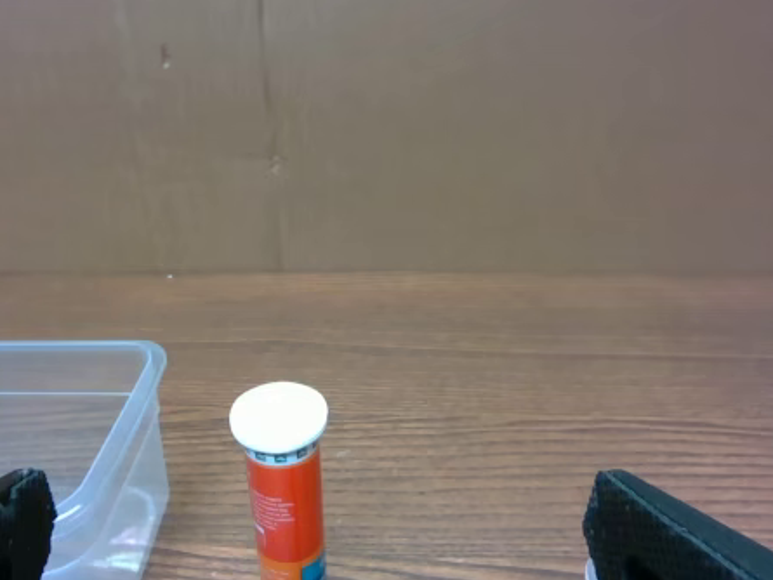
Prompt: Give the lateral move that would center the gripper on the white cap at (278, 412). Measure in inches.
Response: left 0.5

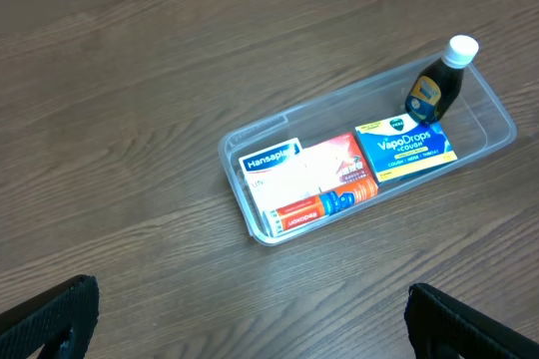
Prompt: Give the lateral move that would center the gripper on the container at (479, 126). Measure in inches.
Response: right 11.0

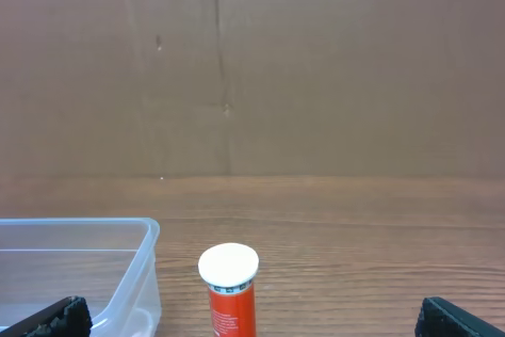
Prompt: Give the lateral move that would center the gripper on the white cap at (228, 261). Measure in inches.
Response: left 0.5

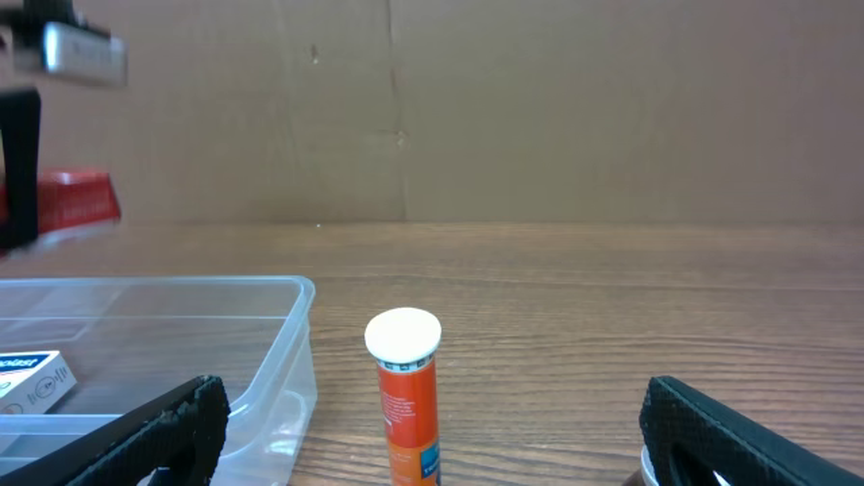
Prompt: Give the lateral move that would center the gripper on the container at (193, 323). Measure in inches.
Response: left 7.3

